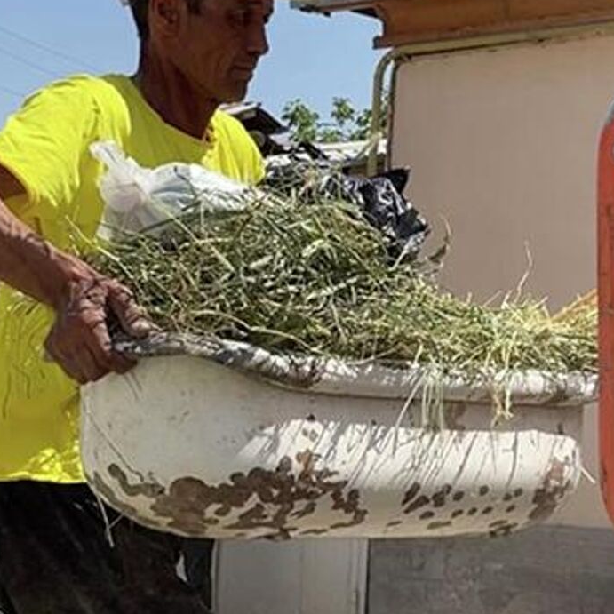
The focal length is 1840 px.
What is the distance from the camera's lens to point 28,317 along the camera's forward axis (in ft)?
9.47

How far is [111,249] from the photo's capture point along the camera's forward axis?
2.66m

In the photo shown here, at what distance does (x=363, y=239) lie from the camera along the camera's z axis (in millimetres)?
2668

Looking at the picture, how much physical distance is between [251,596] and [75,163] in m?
7.93

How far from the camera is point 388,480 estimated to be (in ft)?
8.28

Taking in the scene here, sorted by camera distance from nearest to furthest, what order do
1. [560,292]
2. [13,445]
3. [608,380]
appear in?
[608,380] < [13,445] < [560,292]

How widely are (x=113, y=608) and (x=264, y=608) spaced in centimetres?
776

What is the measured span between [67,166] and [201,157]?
35 cm

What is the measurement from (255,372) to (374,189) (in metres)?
0.51

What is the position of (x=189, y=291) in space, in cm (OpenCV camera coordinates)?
(-16, -2, 253)

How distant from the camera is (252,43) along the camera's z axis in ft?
10.0

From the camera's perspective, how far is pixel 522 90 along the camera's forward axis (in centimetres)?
917

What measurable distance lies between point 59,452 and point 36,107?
1.78 feet

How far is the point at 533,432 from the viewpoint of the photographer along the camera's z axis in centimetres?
274

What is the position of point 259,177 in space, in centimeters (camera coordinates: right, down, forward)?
(-8, -22, 320)

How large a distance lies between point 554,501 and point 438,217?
673 centimetres

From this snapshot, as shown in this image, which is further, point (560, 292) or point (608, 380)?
point (560, 292)

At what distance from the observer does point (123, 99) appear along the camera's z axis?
3.01 m

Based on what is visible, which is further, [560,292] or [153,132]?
[560,292]

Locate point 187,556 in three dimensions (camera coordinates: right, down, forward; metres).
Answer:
(-0.19, 0.41, 3.00)

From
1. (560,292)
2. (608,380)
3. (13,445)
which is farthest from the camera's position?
(560,292)

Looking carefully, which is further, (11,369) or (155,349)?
(11,369)

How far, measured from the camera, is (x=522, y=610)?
356 inches
